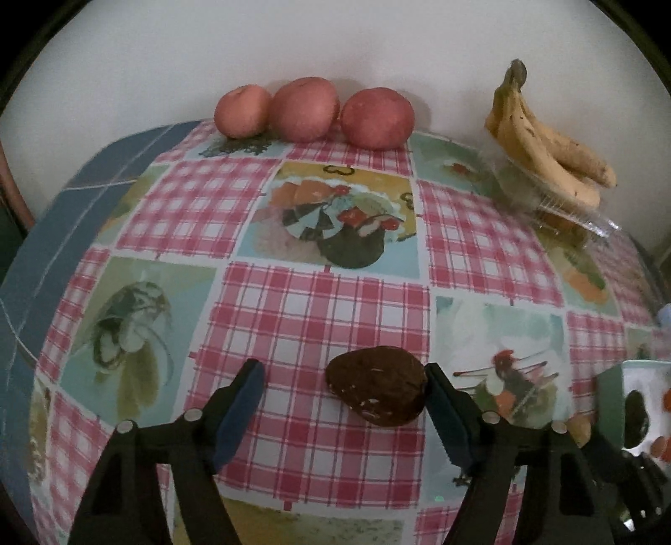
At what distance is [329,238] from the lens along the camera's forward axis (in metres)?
0.165

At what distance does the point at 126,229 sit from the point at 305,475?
0.232 m

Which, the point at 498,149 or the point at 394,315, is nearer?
the point at 394,315

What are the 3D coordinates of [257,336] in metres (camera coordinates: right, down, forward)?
(-0.043, 0.022, 0.131)

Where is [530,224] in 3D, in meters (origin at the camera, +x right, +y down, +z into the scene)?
(0.192, -0.071, 0.201)

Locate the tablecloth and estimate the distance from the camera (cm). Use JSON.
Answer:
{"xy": [318, 310], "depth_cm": 14.0}

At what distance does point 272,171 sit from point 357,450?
21.6 cm

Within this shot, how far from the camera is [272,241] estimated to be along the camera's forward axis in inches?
6.34

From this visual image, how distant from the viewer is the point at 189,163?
0.701 feet

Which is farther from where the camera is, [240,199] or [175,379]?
[240,199]

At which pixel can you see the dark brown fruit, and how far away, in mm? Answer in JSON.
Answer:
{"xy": [376, 384], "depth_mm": 98}

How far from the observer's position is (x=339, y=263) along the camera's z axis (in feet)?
0.509

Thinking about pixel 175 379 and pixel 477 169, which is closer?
pixel 175 379

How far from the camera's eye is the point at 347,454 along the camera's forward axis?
10.4cm

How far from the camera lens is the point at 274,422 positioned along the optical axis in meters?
0.110

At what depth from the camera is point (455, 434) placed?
0.071m

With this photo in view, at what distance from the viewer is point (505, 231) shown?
0.612ft

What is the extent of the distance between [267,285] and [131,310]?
10.0 centimetres

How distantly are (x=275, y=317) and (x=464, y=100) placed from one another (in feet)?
1.146
